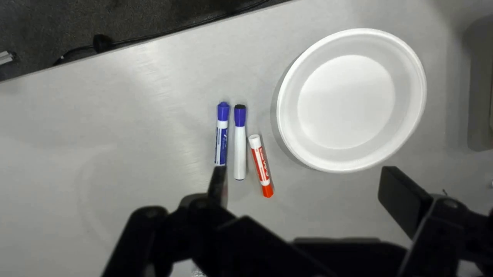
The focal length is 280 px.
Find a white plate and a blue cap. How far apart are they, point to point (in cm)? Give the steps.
White plate: at (351, 97), depth ≈ 44.4 cm
Blue cap: at (240, 109), depth ≈ 43.0 cm
Difference in the image plane ≈ 17.6 cm
Depth difference = 44.4 - 43.0 = 1.4 cm
Straight-line distance = √(difference in the image plane² + depth difference²) = √(17.6² + 1.4²) = 17.7 cm
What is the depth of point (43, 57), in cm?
118.4
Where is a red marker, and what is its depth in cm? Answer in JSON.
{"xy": [254, 139], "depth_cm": 45.2}
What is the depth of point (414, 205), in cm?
12.7
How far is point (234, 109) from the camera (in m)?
0.447
